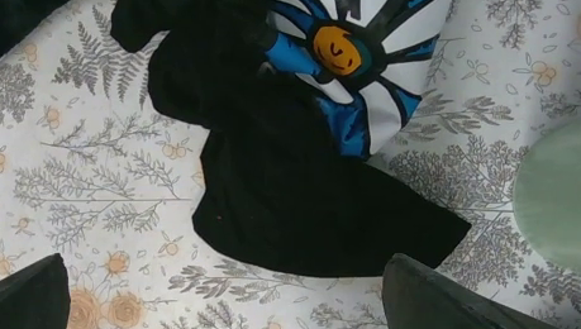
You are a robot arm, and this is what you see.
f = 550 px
Please report the distance between the lens and the black cloth near (281, 191).
~14.6 inches
So which is further, the spot at pixel (63, 281) or the spot at pixel (525, 65)?
the spot at pixel (525, 65)
What's the distance to the spot at pixel (236, 166) from the camera position?
~14.6 inches
Find the distance between the spot at pixel (353, 285) and the camera.
~15.9 inches
The spot at pixel (33, 130) from the spot at pixel (236, 166), distance?
~7.5 inches
How long would a straight line from the spot at pixel (501, 171) to the black cloth near (281, 191) be?
~6.1 inches
How far is the spot at pixel (436, 105) from where the picture was taken?
~16.0 inches
